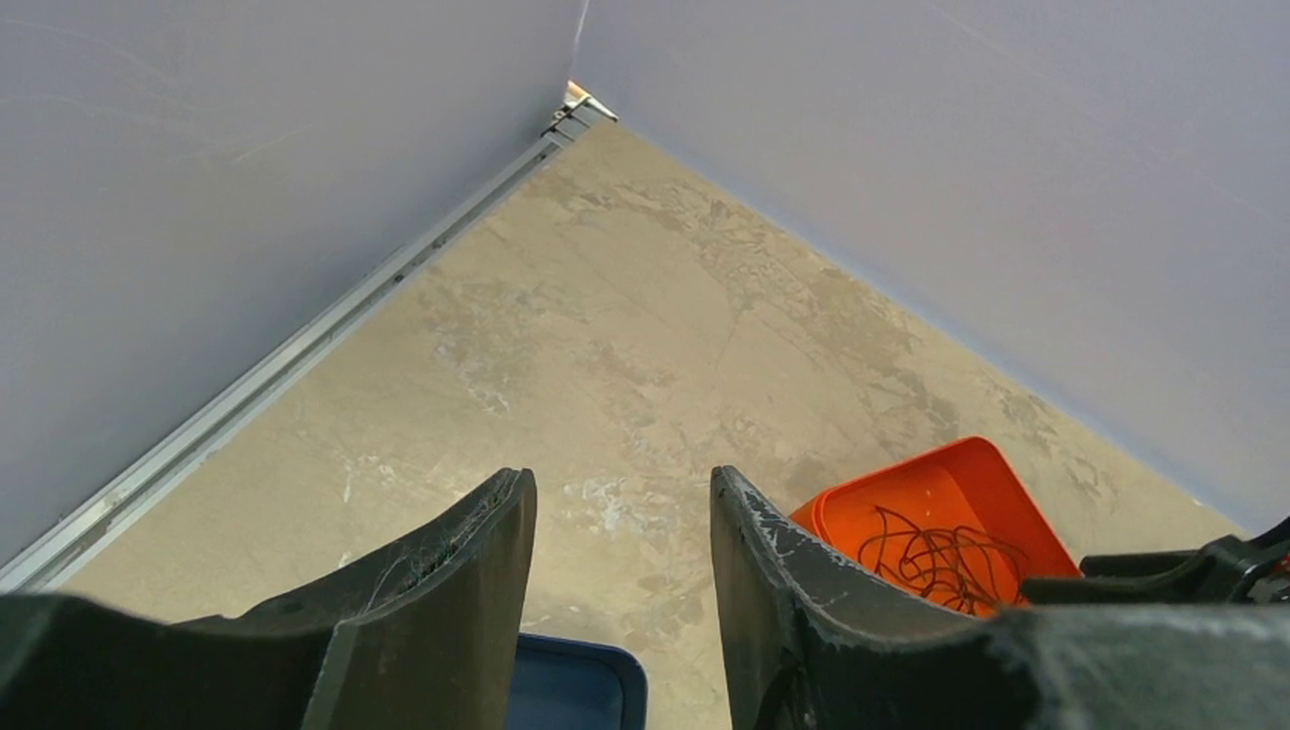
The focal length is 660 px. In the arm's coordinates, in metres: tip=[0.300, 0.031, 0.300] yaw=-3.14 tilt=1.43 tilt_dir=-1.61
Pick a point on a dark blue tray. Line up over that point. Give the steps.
Dark blue tray: at (580, 680)
Spot straight below the gripper: (494, 678)
Gap right in the image ≈ 0.051 m
Gap up in the image ≈ 0.001 m
Image right, in the arm's axes = (cos(yaw), sin(yaw)) = (cos(-3.14), sin(-3.14)) = (-1.000, -0.002)
Image up, in the arm's axes = (-sin(yaw), cos(yaw)) = (0.002, -1.000)
Move = gap right · image right + gap up · image up = 0.051 · (-1.000, -0.002) + 0.001 · (0.002, -1.000) = (-0.051, -0.001) m
Goal = tip + move = (0.300, 0.031) + (-0.051, -0.001) = (0.249, 0.030) m
Length of the move = √((-0.051)² + (-0.001)²) = 0.051 m
Lined up before moving (within 0.02 m)? 0.051 ≥ 0.02, so no
